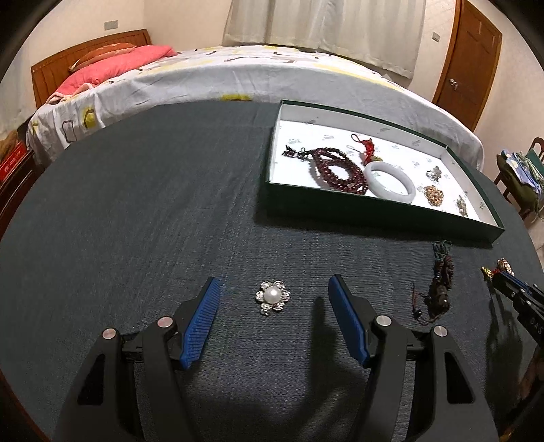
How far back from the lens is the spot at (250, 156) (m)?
around 0.231 m
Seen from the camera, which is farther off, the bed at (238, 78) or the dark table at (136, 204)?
the bed
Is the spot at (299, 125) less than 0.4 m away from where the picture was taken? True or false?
true
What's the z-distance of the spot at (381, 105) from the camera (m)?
around 0.411 m
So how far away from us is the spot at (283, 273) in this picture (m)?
around 0.141 m
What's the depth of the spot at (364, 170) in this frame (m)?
around 0.214 m
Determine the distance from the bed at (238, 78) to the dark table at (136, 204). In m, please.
around 0.421 m
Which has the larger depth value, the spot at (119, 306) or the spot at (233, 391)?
the spot at (119, 306)
